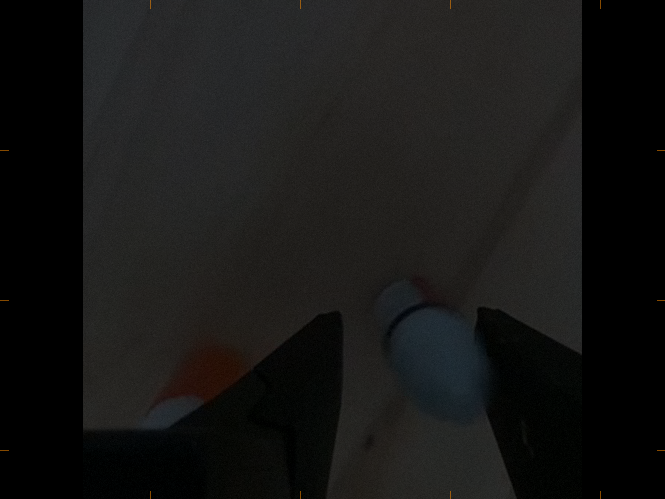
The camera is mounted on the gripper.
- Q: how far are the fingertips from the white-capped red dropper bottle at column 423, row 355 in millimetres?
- 15mm
